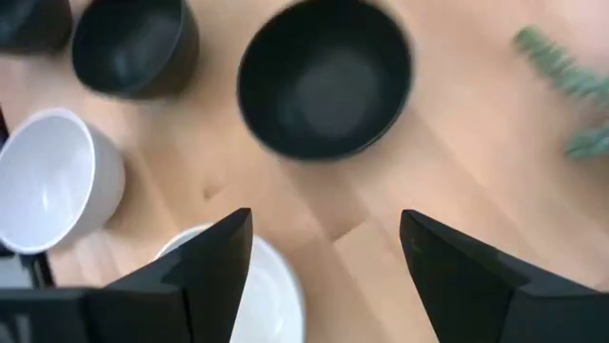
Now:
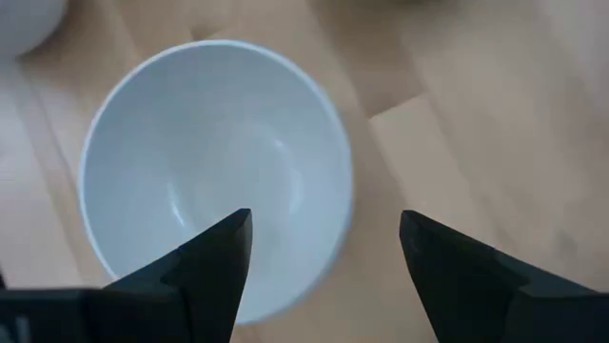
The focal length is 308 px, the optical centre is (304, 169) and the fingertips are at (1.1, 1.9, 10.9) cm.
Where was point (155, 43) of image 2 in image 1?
[183, 209]
